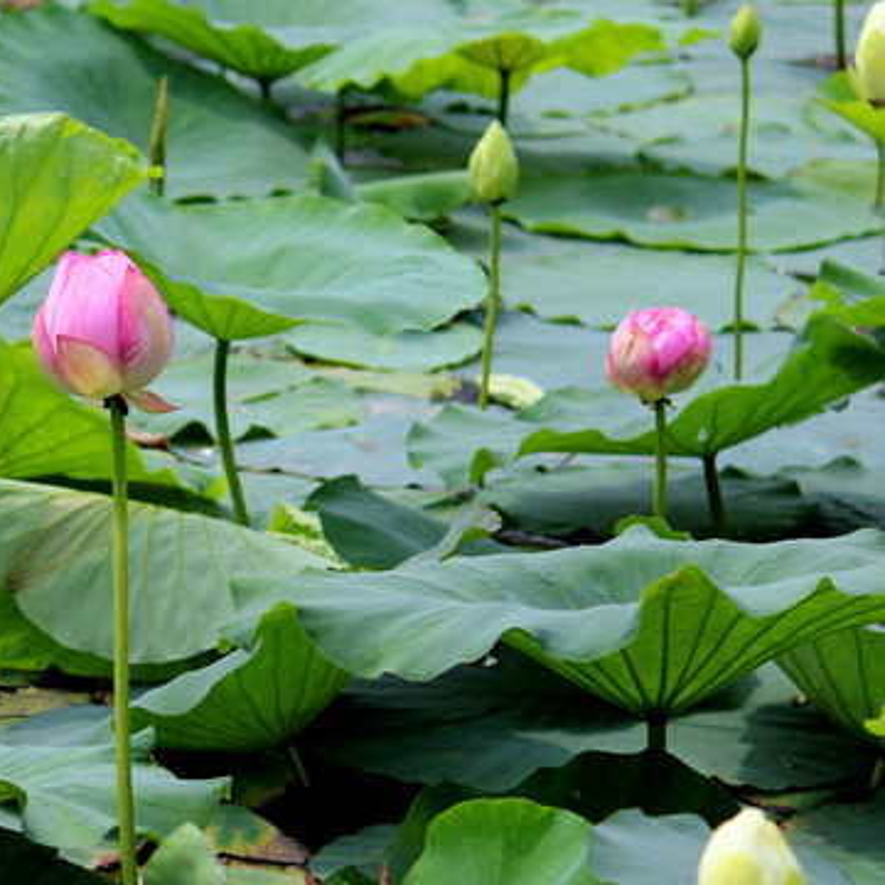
Looking at this photo, would you say the spot at (313, 401) is nearer to the camera than the pink lotus bud at (104, 330)? Return a boolean.
=> false
Looking at this photo, would you say the spot at (156, 578) is nearer to the camera than the spot at (264, 399)? Return a boolean.
=> true
Can you tell how far the spot at (561, 736) is from the camera? (in metres) Digits only.
=> 1.91
What's the as-the-crow-flies distance from the pink lotus bud at (104, 330) to the spot at (313, 401)? (in metres) Digits only.
=> 1.28
